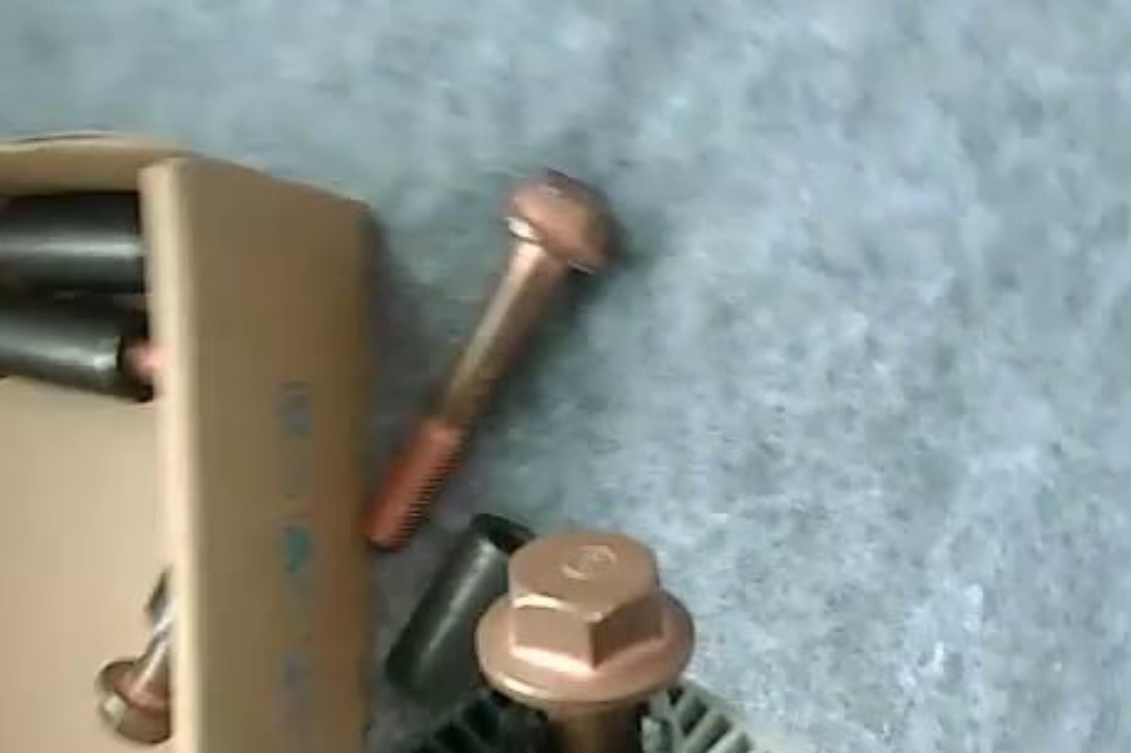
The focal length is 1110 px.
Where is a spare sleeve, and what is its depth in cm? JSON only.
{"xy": [448, 603], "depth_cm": 19.6}
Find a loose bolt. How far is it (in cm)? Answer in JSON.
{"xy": [485, 359], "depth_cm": 19.2}
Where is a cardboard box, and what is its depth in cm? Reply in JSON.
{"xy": [245, 507], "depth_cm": 17.7}
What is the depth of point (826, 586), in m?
0.189
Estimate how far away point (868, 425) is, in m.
0.182
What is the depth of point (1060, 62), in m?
0.164
